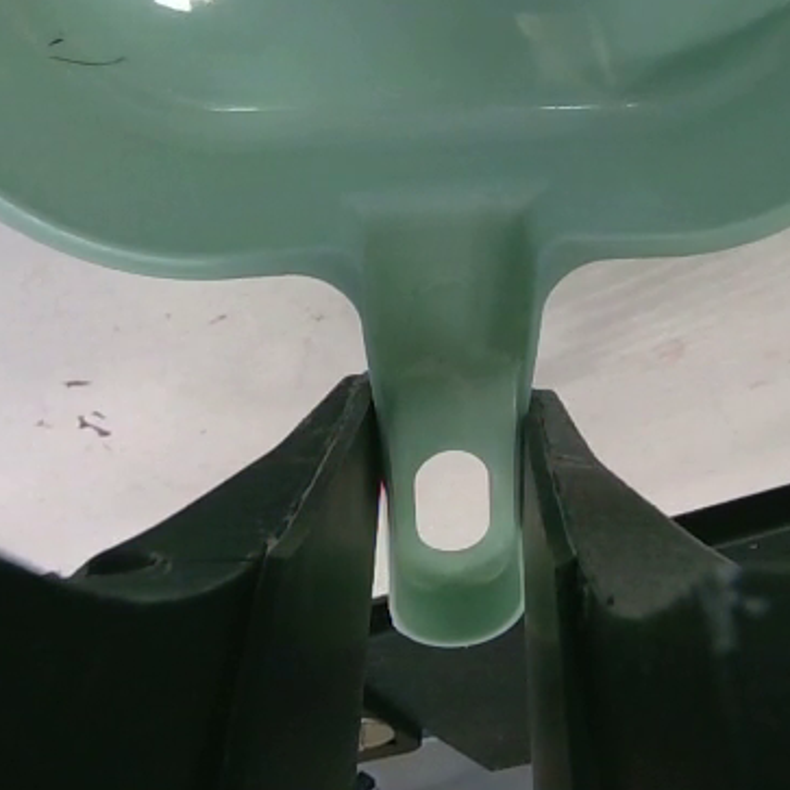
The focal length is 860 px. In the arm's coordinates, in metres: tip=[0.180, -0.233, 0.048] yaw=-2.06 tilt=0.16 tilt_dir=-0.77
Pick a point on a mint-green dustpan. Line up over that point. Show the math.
Mint-green dustpan: pixel (429, 44)
Spot straight below the gripper: (451, 273)
Gap right in the picture ~ -0.002 m
Gap up in the picture ~ 0.053 m
Picture right, in the arm's axes = (cos(yaw), sin(yaw)) = (cos(-2.06), sin(-2.06)) = (-0.470, -0.883)
Picture up, in the arm's axes = (-sin(yaw), cos(yaw)) = (0.883, -0.470)
Move = gap right * picture right + gap up * picture up = -0.002 * (-0.470, -0.883) + 0.053 * (0.883, -0.470) = (0.048, -0.023) m
Goal = tip + move = (0.180, -0.233) + (0.048, -0.023) = (0.228, -0.256) m
Distance to move = sqrt(0.048**2 + (-0.023)**2) = 0.053 m
Already lined up (within 0.02 m)? 0.053 >= 0.02, so no
